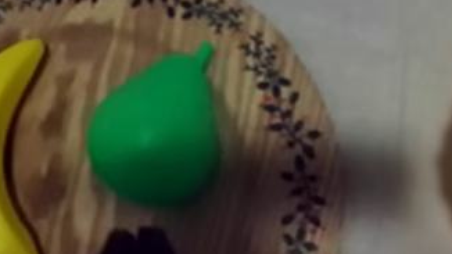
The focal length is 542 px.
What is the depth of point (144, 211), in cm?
29.7
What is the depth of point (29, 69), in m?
0.316
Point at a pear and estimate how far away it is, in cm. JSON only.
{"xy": [155, 136], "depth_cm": 26.0}
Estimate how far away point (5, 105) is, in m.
0.306
